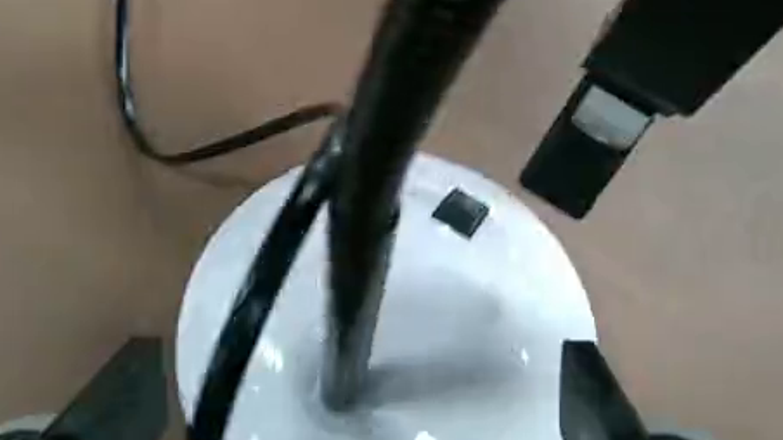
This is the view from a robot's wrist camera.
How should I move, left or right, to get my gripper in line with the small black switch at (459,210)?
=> right
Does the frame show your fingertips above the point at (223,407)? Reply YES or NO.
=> YES
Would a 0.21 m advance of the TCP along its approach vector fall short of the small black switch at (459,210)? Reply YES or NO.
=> NO
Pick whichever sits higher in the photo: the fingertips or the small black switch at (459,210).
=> the small black switch at (459,210)
